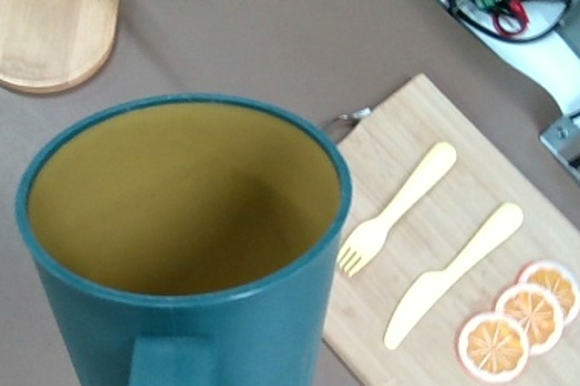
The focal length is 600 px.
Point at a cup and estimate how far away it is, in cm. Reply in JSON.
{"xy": [181, 218], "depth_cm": 18.9}
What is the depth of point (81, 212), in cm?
17.0
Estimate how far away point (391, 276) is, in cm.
49.9
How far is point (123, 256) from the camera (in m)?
0.19
